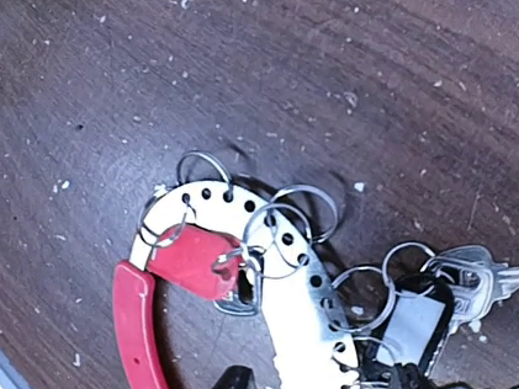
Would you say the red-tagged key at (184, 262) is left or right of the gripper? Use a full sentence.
With respect to the fingers, the red-tagged key at (184, 262) is located on the left.
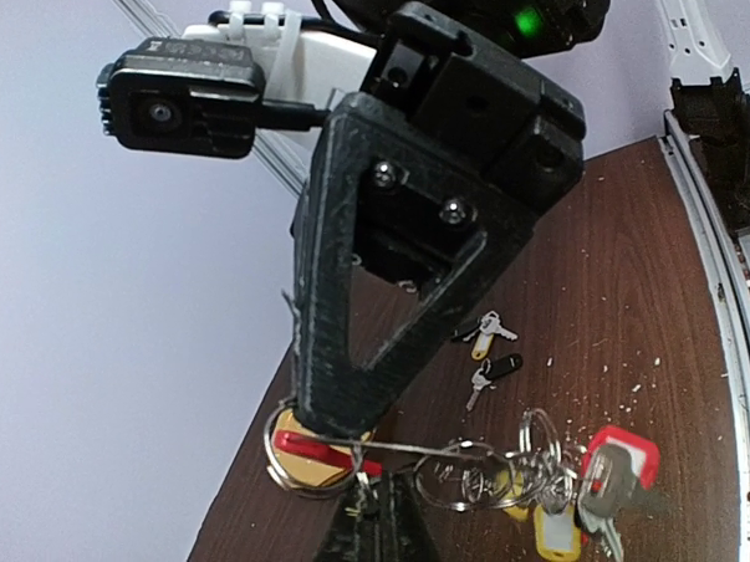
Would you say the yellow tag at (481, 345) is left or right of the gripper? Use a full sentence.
With respect to the fingers, the yellow tag at (481, 345) is located on the right.
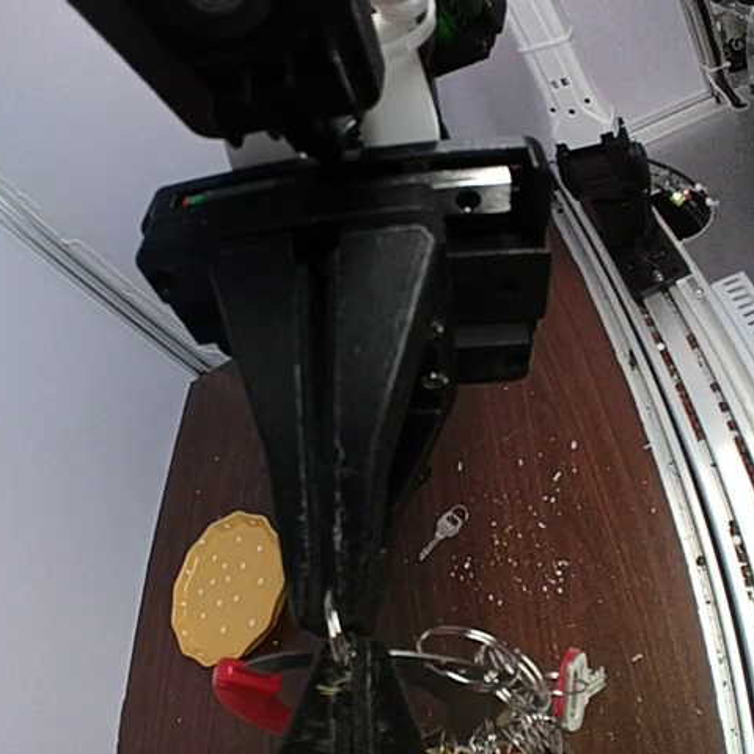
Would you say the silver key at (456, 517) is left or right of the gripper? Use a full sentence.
With respect to the fingers, the silver key at (456, 517) is located on the right.
